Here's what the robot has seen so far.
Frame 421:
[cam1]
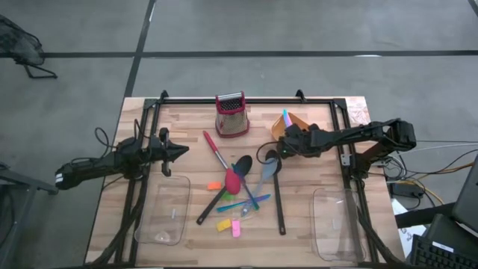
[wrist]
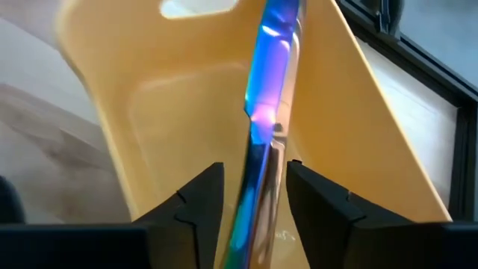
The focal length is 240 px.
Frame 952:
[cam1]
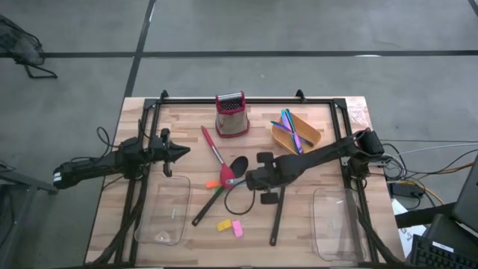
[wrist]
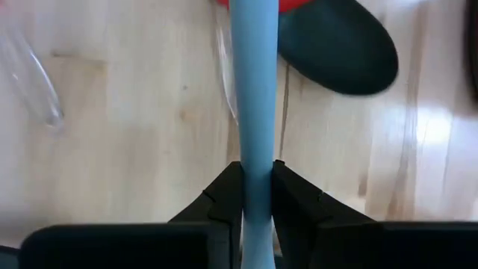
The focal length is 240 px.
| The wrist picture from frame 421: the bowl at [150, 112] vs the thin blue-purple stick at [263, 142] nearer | the thin blue-purple stick |
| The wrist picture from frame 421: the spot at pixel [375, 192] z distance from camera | 155 mm |
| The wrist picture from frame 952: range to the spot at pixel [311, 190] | 76 mm |
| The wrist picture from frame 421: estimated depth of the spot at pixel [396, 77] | 263 mm |
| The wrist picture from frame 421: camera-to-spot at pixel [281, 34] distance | 108 mm |
